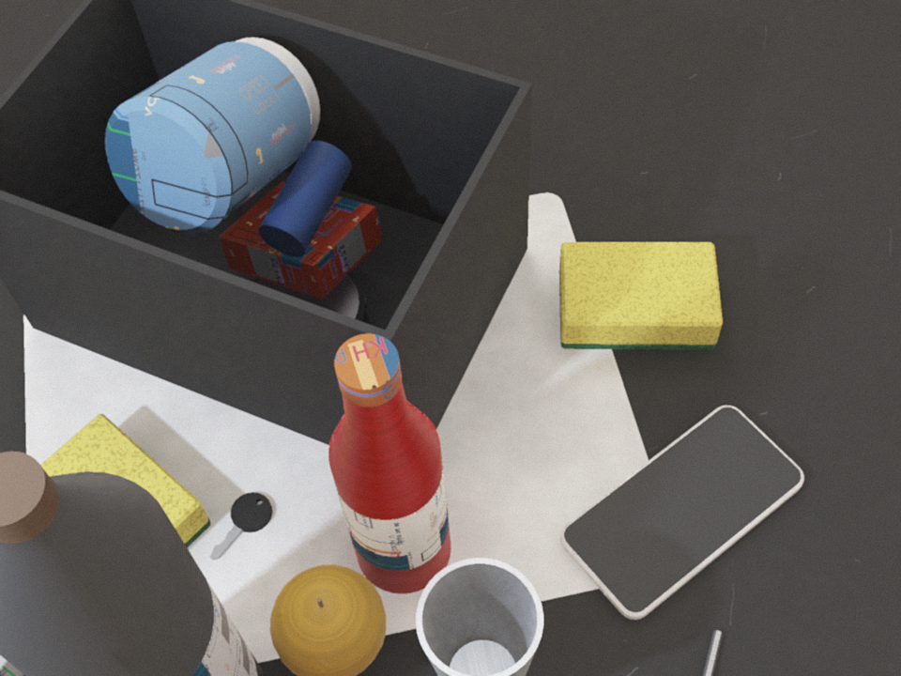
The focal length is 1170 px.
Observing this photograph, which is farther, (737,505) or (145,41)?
(145,41)

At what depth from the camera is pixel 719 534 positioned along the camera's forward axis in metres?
0.728

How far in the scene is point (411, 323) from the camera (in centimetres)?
64.7

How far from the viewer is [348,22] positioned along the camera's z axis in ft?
3.253

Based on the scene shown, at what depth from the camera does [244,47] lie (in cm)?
74.1

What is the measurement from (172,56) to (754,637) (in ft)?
1.826

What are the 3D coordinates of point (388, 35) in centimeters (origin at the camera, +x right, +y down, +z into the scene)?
(-5.2, -25.3, 98.1)

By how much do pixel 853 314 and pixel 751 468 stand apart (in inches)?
5.92

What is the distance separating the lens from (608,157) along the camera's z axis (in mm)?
902

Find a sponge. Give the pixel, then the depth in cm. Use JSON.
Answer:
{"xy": [639, 296], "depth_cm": 79.4}

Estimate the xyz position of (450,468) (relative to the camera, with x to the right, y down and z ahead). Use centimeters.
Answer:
(0.0, 8.5, 76.9)

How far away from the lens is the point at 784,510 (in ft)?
2.442

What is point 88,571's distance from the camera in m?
0.458

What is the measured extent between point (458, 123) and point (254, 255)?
0.162 meters

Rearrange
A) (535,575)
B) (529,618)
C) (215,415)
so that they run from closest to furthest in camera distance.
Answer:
(529,618)
(535,575)
(215,415)

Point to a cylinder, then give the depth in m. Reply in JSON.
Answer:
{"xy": [305, 198], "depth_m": 0.751}

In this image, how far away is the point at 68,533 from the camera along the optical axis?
0.449 metres

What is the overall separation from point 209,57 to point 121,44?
0.122 meters

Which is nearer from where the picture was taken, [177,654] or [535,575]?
[177,654]
